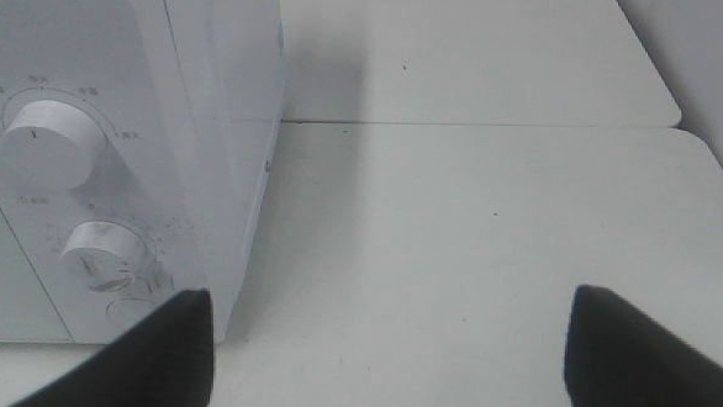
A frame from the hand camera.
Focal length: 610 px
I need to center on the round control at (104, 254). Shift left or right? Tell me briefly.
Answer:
Left!
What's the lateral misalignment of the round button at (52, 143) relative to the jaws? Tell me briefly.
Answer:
About 141 millimetres left, I think.
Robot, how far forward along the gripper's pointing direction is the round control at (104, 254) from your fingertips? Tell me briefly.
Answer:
Estimated 178 millimetres.
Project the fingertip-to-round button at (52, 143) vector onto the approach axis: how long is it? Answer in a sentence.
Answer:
I'd say 154 millimetres.
